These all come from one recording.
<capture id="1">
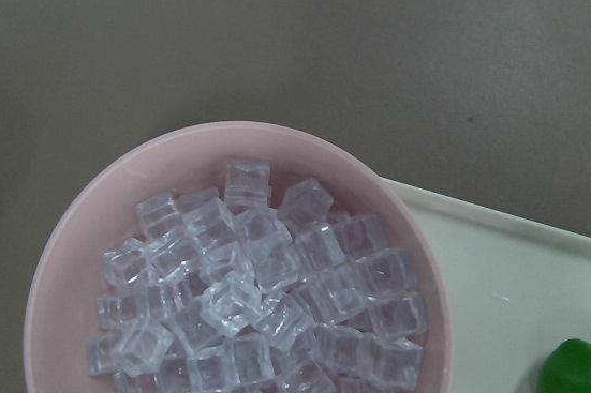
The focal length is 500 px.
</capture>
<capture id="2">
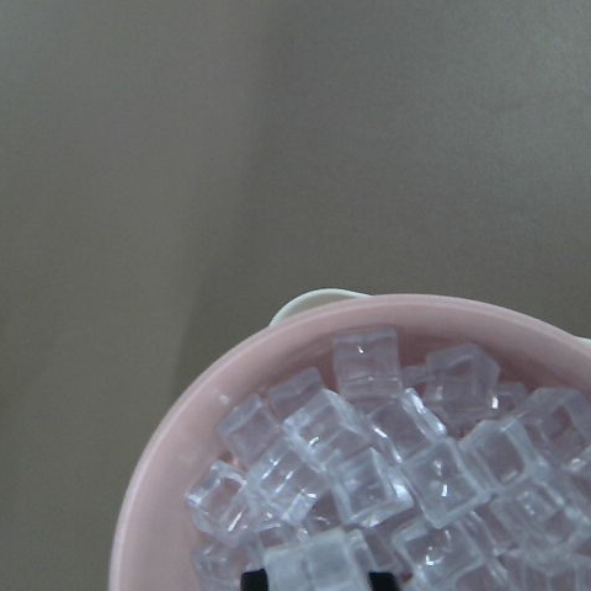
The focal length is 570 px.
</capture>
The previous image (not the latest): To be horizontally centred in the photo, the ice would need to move right.
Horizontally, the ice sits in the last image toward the right.
